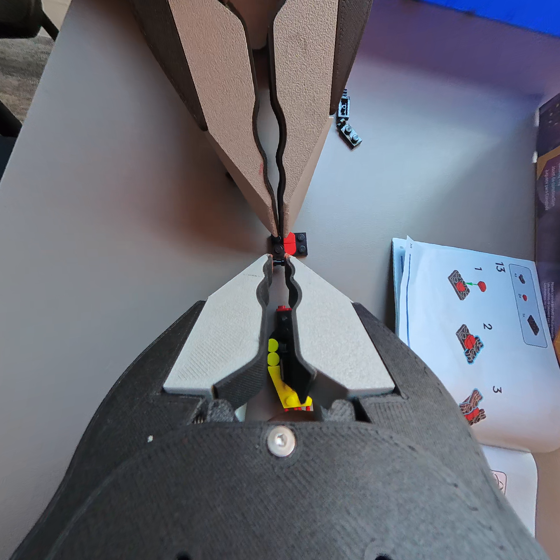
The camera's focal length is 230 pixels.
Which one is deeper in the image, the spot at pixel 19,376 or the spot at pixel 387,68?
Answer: spot at pixel 387,68
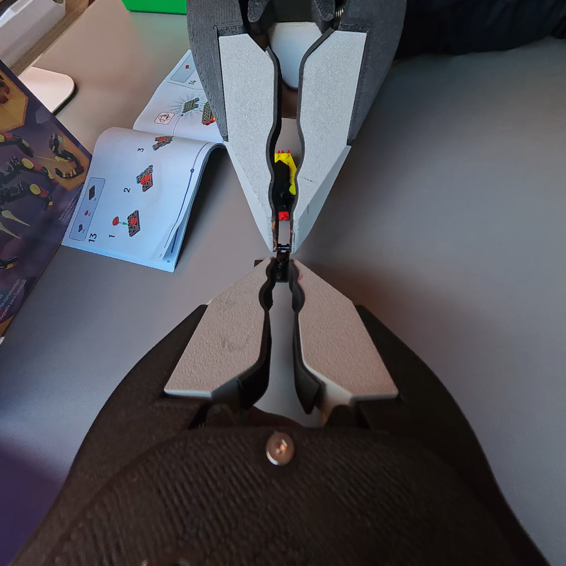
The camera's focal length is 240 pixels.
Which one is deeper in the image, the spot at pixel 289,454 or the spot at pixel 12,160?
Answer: spot at pixel 12,160
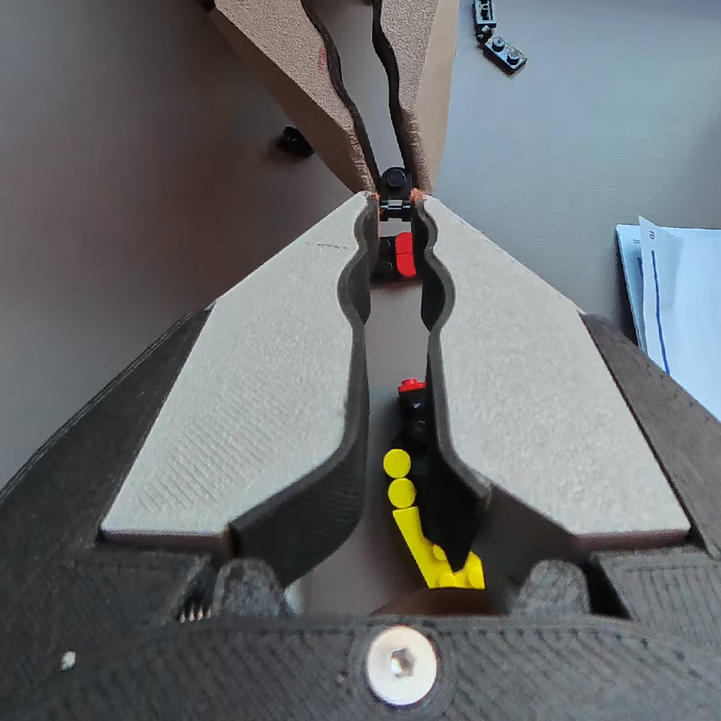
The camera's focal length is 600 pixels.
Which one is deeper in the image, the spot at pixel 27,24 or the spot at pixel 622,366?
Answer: spot at pixel 27,24
